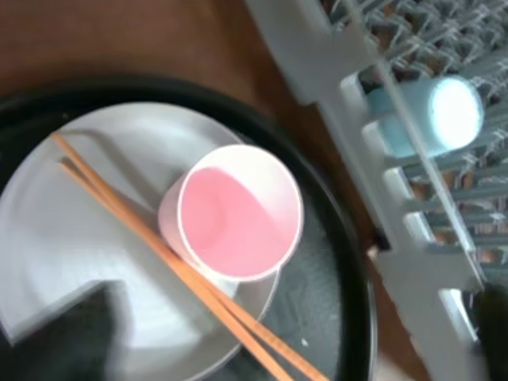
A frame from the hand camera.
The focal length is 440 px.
**Question:** If the gripper must move away from the pink cup @ [231, 216], should it shift left or right in this view?
**Answer:** Right.

**Question:** Should a centred tool travel towards or away from the left side of the frame to grab the pale round plate @ [59, 245]?
**Answer:** Towards.

**Question:** If you number the objects in this photo along a horizontal line so that the pink cup @ [231, 216] gets a smaller number than the light-blue cup @ [442, 98], do you start counting from the left or right?
**Answer:** Left.

**Question:** To blur out the light-blue cup @ [442, 98] for privacy, which half of the image should I blur, left or right?
**Answer:** Right.

**Question:** Does a rightward nudge carry the pale round plate @ [59, 245] away from the centre or toward the centre of the image?
**Answer:** Toward the centre.

